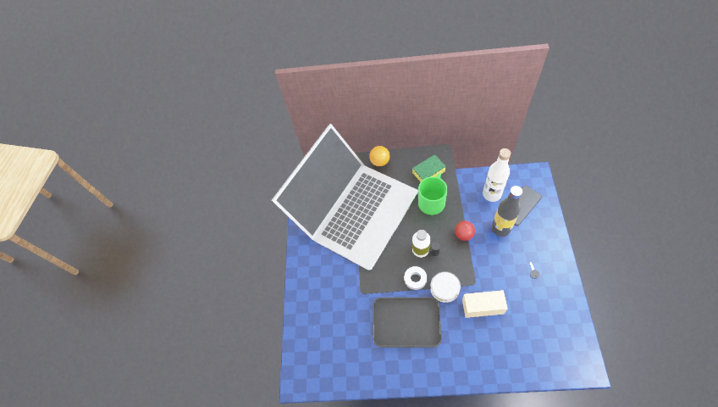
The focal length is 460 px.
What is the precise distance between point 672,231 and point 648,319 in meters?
0.450

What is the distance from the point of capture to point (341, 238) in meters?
1.450

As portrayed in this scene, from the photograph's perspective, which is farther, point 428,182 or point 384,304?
point 428,182

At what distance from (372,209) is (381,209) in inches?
1.08

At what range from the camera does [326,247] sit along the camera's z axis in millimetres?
1443

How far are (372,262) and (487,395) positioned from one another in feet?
2.819

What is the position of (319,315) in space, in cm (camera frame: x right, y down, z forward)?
(-11.6, 33.1, 135.3)

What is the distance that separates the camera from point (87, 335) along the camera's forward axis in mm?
2100

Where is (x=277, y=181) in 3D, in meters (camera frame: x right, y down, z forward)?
(-0.429, -0.118, 2.407)

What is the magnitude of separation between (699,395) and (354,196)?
154.0cm

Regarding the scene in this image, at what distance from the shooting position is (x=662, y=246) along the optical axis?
204.7 centimetres

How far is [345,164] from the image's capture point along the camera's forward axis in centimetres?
152.0

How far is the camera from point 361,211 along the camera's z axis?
1491mm

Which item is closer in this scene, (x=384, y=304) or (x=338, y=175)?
(x=384, y=304)

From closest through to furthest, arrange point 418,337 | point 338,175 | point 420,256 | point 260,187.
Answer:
point 418,337
point 420,256
point 338,175
point 260,187

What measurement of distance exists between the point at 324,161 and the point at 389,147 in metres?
0.522

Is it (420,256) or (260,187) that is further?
(260,187)

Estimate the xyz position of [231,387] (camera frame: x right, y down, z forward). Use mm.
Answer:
(-536, 775, 1930)

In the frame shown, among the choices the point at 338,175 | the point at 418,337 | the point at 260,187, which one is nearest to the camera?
the point at 418,337

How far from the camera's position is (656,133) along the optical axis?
232.9cm

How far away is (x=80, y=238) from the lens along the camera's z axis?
2.351 meters

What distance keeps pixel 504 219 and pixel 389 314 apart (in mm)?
429

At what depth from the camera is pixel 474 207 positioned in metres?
1.475
